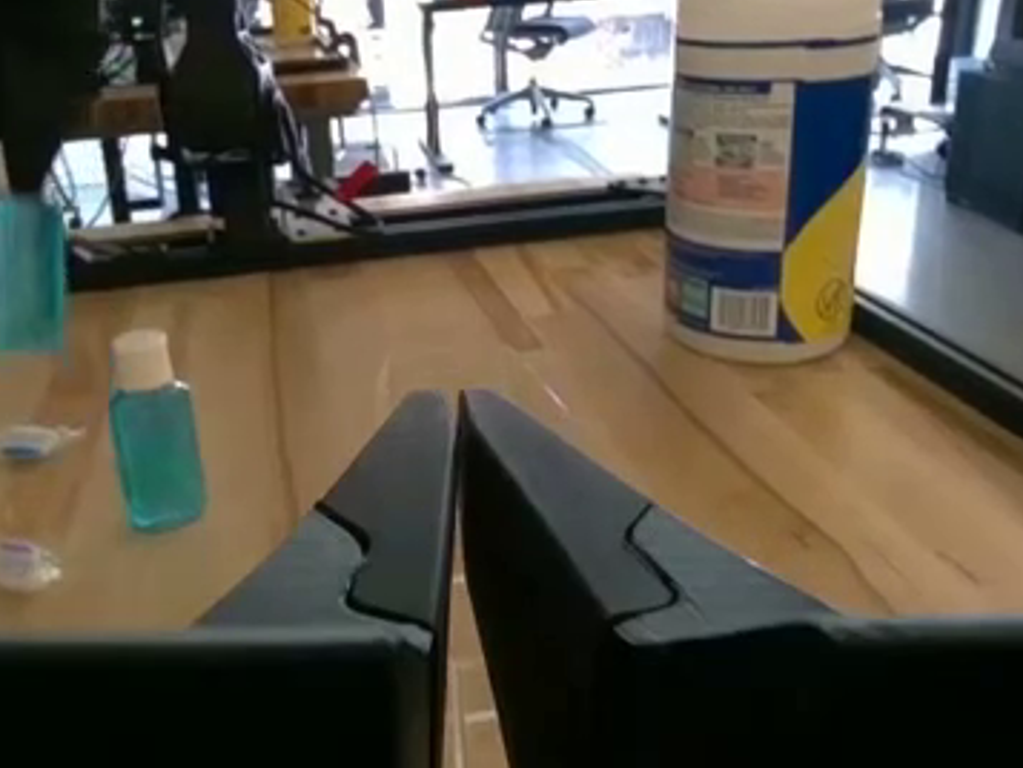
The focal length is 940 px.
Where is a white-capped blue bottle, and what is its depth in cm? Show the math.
Pixel: (150, 399)
Edge pixels: (112, 436), (194, 423)
Apparent span = sqrt((194 - 112)^2 + (436 - 423)^2) = 83 px
Real span ≈ 3.6 cm
Depth = focal length * real span / apparent span = 940 * 3.6 / 83 = 40.8 cm
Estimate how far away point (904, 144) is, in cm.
381.1
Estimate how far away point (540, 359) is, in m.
0.554
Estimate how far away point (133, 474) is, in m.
0.411
